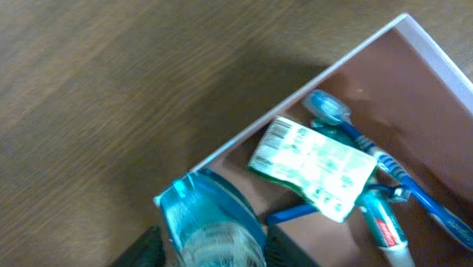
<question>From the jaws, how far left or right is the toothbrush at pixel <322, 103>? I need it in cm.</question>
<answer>right by 9.0</answer>
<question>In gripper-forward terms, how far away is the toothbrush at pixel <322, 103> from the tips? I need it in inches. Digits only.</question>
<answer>5.6</answer>
